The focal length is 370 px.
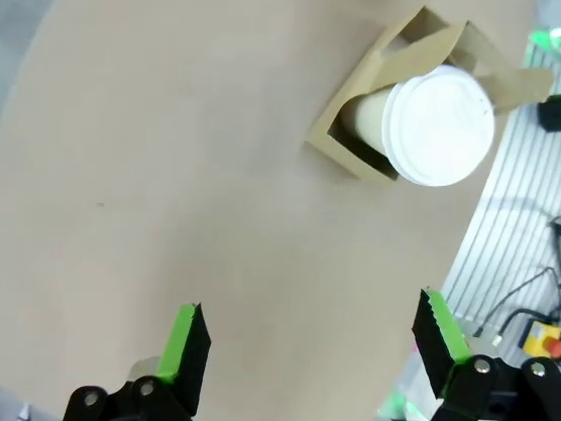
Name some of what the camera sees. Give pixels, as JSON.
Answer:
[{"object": "carrier", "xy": [346, 130]}]

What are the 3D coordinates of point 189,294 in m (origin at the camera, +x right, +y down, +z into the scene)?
(-0.107, 0.097, 0.409)

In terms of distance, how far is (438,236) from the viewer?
0.444 m

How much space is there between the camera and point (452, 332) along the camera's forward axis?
0.100m

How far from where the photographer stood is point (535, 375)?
76 millimetres

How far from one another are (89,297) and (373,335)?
36.3cm

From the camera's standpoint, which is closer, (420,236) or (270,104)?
(270,104)

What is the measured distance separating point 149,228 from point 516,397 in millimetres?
382

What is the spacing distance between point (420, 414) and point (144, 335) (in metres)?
0.527

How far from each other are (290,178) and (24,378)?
1.526 feet

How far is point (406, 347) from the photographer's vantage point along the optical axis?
45.9 cm

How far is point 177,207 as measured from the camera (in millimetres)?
395

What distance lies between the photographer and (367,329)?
44.7cm

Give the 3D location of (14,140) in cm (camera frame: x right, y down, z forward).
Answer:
(-32.2, -8.5, 35.5)

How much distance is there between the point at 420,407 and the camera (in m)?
0.570

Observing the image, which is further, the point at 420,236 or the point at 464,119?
the point at 420,236

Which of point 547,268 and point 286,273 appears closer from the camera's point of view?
point 286,273

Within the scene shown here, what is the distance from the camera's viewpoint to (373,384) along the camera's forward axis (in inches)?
18.08
